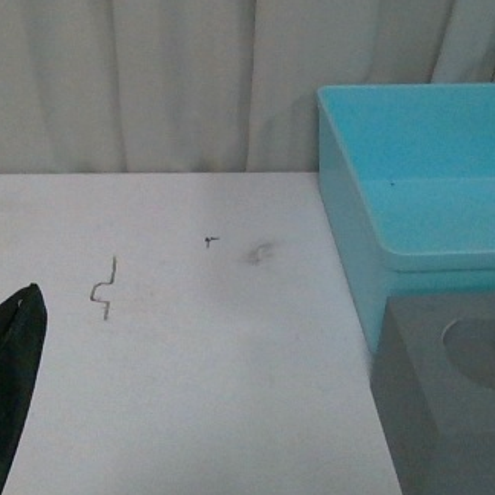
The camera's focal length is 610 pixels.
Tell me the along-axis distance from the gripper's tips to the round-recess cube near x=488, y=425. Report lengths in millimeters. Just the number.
105

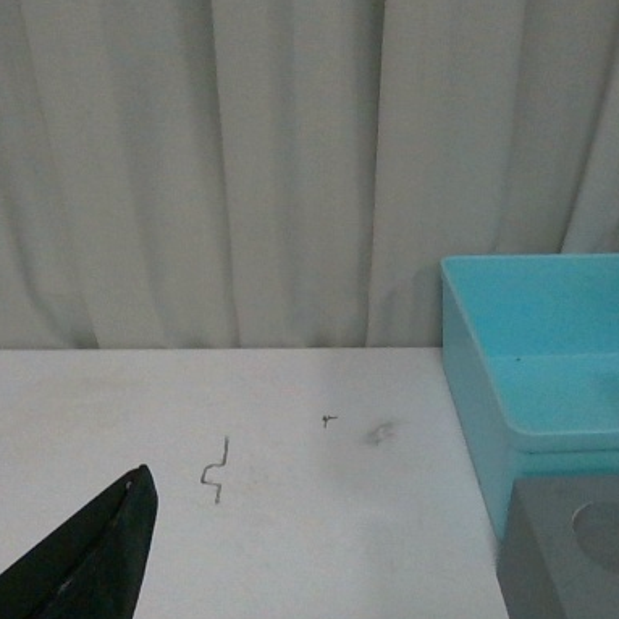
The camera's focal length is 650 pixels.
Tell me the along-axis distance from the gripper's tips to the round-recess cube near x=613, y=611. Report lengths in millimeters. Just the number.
107

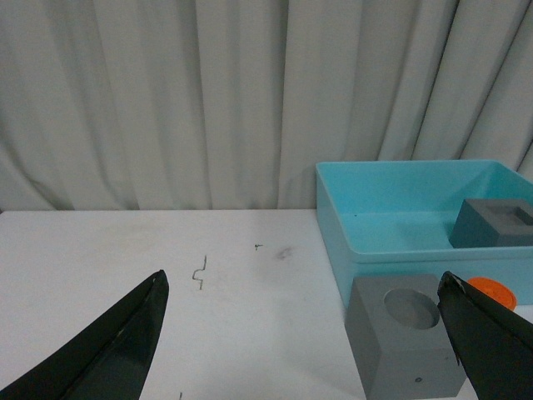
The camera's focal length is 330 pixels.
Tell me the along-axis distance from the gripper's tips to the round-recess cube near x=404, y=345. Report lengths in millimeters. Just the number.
107

